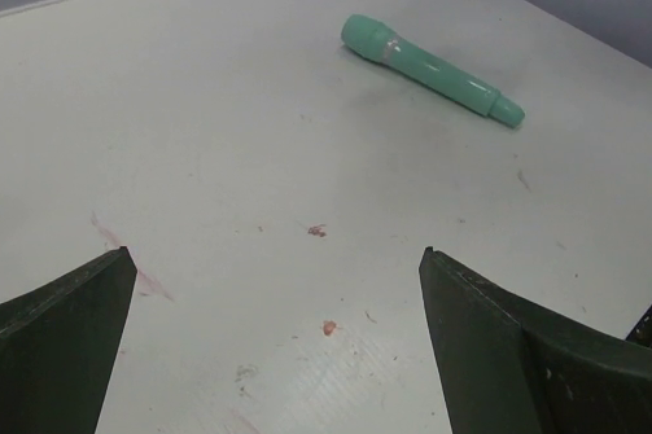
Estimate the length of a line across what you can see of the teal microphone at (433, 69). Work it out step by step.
True size: about 23.4 cm
Edges: (344, 26), (524, 114)
Size in pixels = sqrt((524 - 344)^2 + (114 - 26)^2) = 200 px
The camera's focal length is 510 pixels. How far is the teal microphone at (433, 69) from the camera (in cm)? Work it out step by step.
Depth = focal length * true size / size in pixels = 510 * 23.4 / 200 = 59.7 cm
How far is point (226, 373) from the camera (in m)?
0.362
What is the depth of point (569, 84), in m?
0.645
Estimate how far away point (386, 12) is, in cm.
71.6
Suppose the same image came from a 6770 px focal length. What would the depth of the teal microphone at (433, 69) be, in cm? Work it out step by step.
Depth = focal length * true size / size in pixels = 6770 * 23.4 / 200 = 792.1 cm
